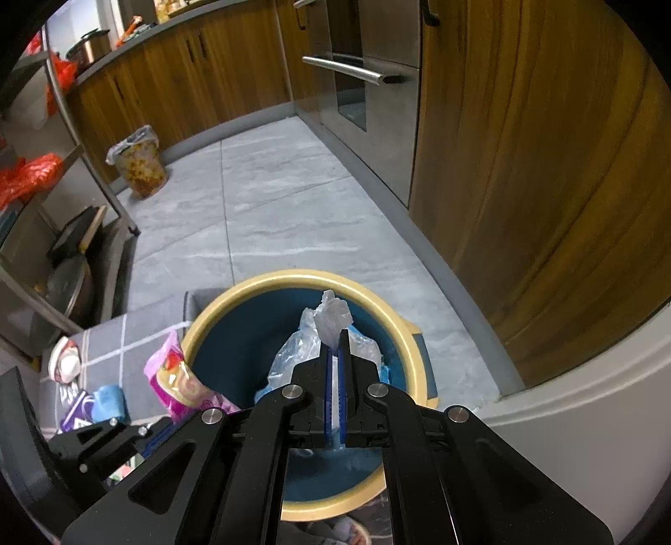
Out of the spot at pixel column 345, row 381 and the spot at pixel column 422, row 254, the one further from the camera is the spot at pixel column 422, row 254.
The distance between the lens and the spot at pixel column 376, row 73 is 34.7 cm.
The image puts the spot at pixel column 494, row 408 at a depth of 31.5 cm.
The spot at pixel column 295, row 406 sits 7.3 cm from the camera.
In this image, the depth of the spot at pixel column 272, row 166 is roughly 92.8 cm.
The distance separating the spot at pixel column 295, row 406 and the spot at pixel column 272, row 166 is roughly 100.7 cm.
The spot at pixel column 141, row 282 is at a depth of 66.0 cm.
